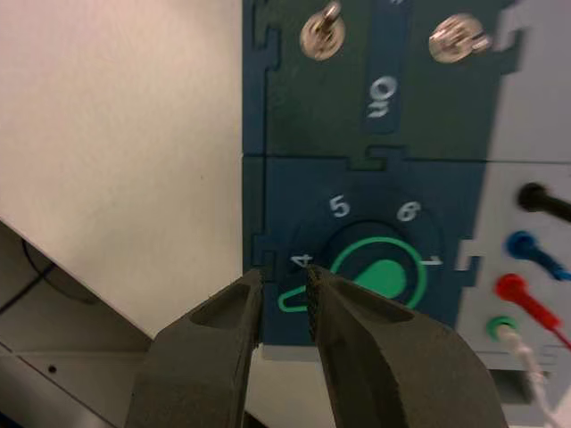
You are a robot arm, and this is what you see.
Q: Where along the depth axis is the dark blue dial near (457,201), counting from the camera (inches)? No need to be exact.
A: Approximately 7 inches.
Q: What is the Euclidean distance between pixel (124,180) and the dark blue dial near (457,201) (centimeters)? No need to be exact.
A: 21 centimeters
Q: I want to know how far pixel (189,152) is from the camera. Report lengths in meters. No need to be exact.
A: About 0.26 meters from the camera.
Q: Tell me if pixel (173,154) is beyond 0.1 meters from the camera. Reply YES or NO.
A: YES.
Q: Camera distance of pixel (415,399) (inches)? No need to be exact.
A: 3 inches, roughly.
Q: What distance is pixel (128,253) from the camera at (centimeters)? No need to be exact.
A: It's about 28 centimeters away.
